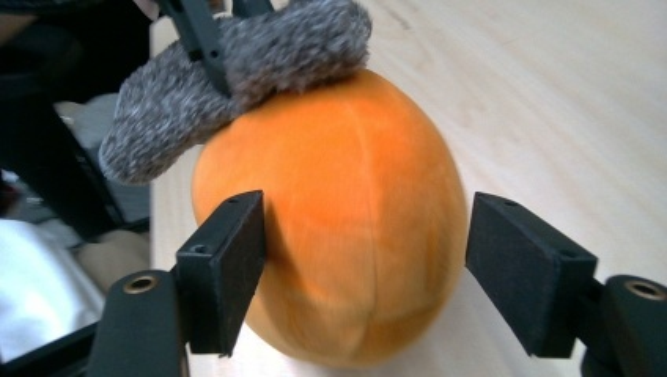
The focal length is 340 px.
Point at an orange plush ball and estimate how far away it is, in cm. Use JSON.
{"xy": [339, 146], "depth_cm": 11.4}
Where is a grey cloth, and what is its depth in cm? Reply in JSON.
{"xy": [294, 47], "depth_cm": 11.5}
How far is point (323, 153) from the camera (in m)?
0.12
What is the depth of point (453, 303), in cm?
17.8
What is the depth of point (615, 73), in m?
0.27
